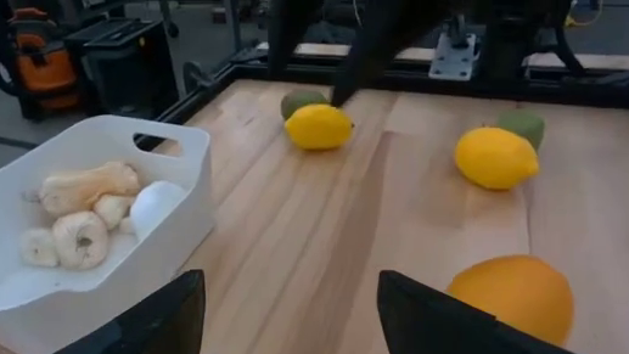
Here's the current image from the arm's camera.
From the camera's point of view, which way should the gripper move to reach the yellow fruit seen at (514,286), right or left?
right
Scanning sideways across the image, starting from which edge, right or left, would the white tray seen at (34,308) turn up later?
right
